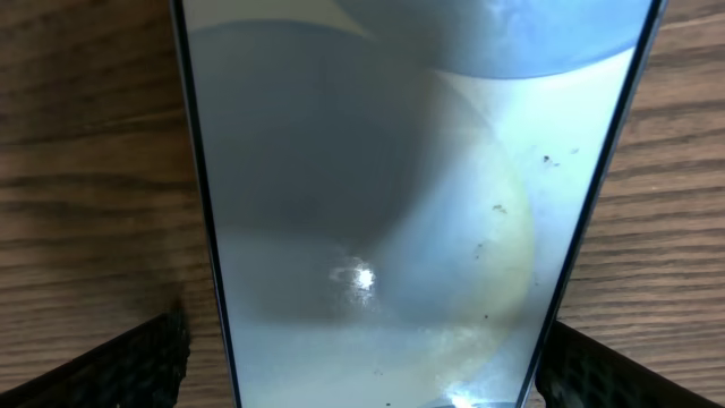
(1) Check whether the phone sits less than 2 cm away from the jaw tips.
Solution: Nope.
